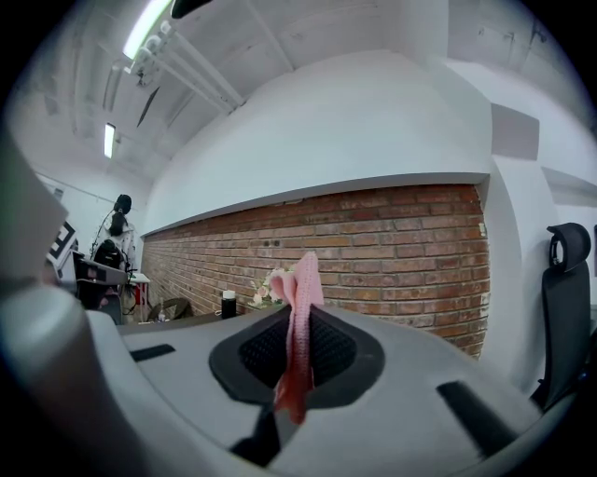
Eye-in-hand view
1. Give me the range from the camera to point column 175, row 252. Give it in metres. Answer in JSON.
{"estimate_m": 1.348}
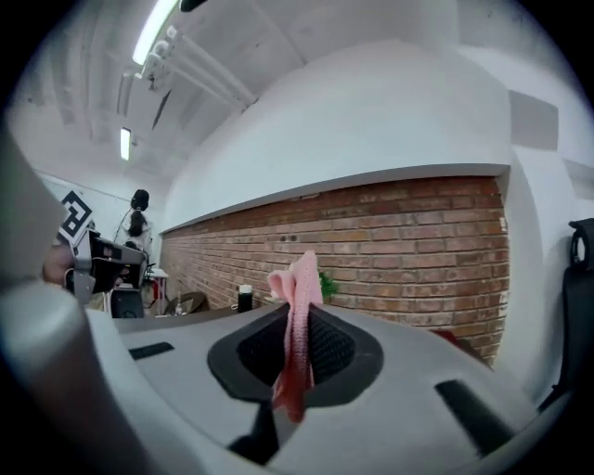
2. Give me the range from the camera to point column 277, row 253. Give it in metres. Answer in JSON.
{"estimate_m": 0.802}
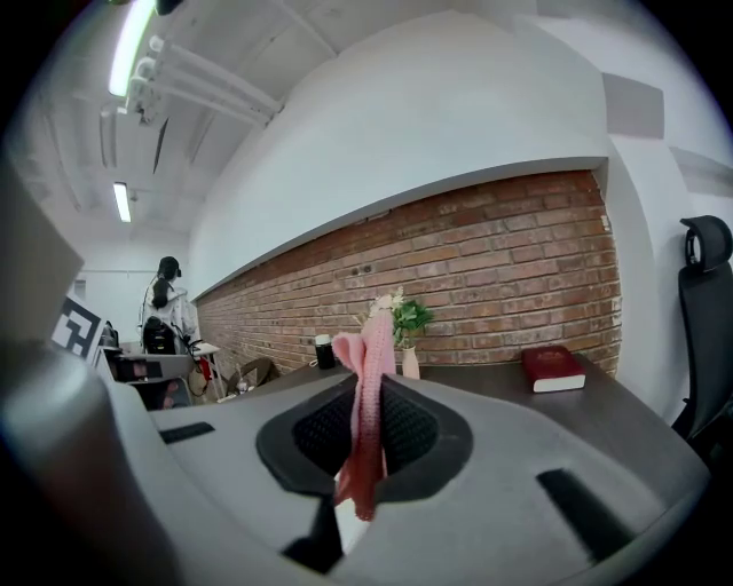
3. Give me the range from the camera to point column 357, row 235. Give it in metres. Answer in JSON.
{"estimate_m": 0.811}
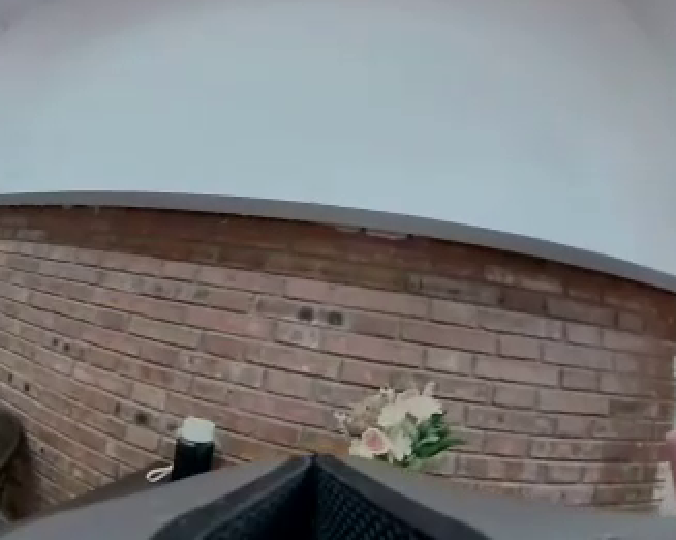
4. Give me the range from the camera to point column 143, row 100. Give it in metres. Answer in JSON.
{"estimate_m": 0.825}
